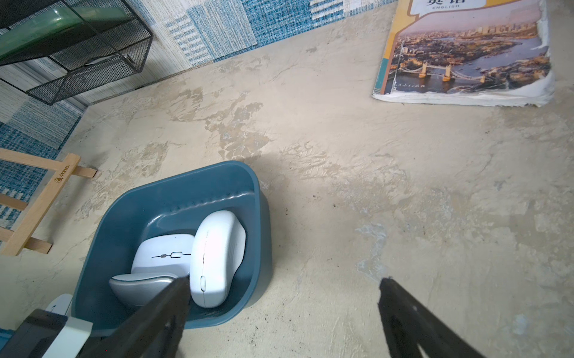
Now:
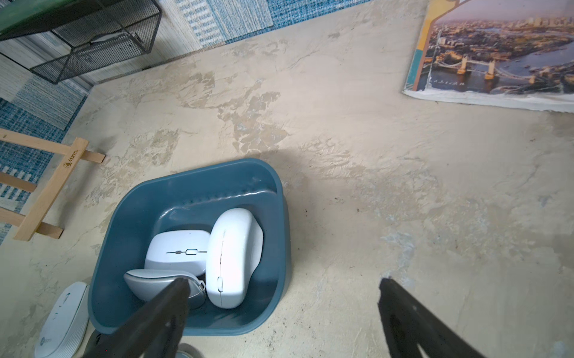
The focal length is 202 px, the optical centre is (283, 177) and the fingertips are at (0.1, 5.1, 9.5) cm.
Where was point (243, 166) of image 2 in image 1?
[225, 169]
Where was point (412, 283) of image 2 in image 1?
[385, 270]
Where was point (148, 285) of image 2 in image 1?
[133, 287]
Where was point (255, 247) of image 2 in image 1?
[237, 246]
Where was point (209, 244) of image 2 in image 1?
[193, 246]
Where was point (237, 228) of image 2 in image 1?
[219, 229]
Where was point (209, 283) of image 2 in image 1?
[192, 283]
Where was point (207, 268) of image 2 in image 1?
[191, 268]
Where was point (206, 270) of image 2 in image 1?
[190, 270]
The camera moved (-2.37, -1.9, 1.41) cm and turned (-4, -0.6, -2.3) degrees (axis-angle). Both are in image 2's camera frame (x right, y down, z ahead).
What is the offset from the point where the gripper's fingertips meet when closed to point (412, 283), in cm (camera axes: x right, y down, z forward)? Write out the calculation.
In image 1: (385, 270)
Lens distortion: small
With the camera's turn undone = (385, 270) rotated by (4, 0.6, 2.3) degrees = (381, 258)
Parallax in x = 381 - 412 = -31 px
Pixels from centre = 381 - 283 = 98 px
Depth = (focal length × move right - pixels from centre × move ahead) / parallax = (202 × (-2.37) - 98 × 1.41) / (-31) = (-478.74 - 138.18) / (-31) = -616.92 / (-31) = 19.9 cm
Right of the camera ≈ 12.8 cm
Down from the camera ≈ 9.8 cm
Offset = (right, down, depth) - fingertips = (12.8, 9.8, 19.9) - (0.1, 5.1, 9.5) = (12.7, 4.7, 10.4) cm
Between the fingers? no
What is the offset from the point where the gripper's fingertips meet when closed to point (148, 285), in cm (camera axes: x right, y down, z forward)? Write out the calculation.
In image 1: (133, 287)
Lens distortion: small
With the camera's turn undone = (133, 287) rotated by (4, 0.6, 2.3) degrees = (137, 263)
Parallax in y = 263 - 285 = -22 px
Pixels from centre = 263 - 177 = 86 px
Depth = (focal length × move down - pixels from centre × move ahead) / parallax = (202 × (-1.9) - 86 × 1.41) / (-22) = (-383.8 - 121.26) / (-22) = -505.06 / (-22) = 23.0 cm
Right of the camera ≈ -15.4 cm
Down from the camera ≈ 11.5 cm
Offset = (right, down, depth) - fingertips = (-15.4, 11.5, 23.0) - (0.1, 5.1, 9.5) = (-15.5, 6.4, 13.5) cm
Between the fingers? no
